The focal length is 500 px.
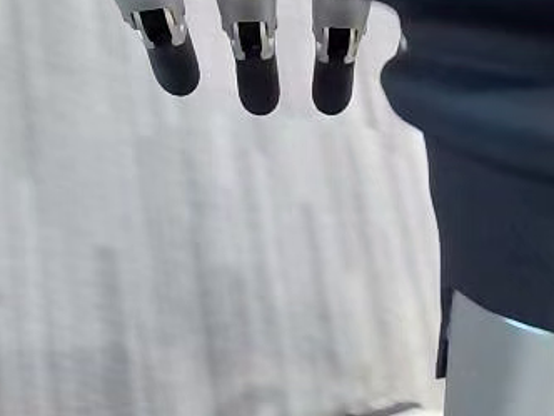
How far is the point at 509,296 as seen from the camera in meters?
0.078

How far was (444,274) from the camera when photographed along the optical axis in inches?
3.68

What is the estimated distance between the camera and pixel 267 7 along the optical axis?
0.536 ft

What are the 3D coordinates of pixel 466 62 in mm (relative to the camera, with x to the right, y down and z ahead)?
(23, -18, 58)

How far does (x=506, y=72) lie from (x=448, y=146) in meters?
0.015

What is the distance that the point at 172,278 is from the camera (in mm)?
715

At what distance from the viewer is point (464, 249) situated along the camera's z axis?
0.265 ft

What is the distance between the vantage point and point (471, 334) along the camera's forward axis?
0.092m

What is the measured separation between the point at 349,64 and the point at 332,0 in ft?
0.297

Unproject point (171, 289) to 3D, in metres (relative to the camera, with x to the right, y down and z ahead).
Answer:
(-0.137, 0.107, 0.710)

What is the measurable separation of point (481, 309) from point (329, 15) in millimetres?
123

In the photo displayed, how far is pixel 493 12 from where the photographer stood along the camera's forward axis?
0.050 meters

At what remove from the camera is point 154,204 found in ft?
2.366

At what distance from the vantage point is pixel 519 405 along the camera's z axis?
8.7 cm

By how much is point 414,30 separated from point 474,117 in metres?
0.014

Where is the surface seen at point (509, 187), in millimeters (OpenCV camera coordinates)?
(32, -3, 65)
